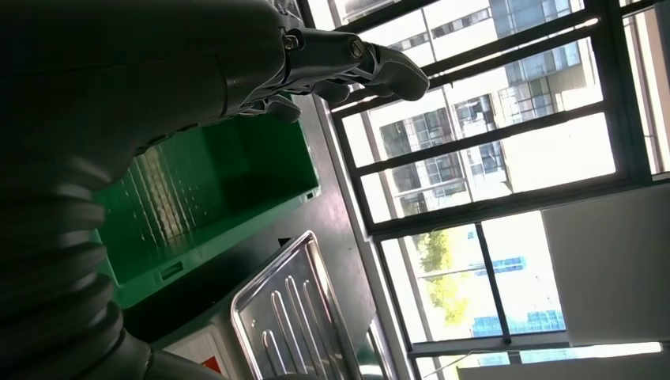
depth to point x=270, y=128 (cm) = 55
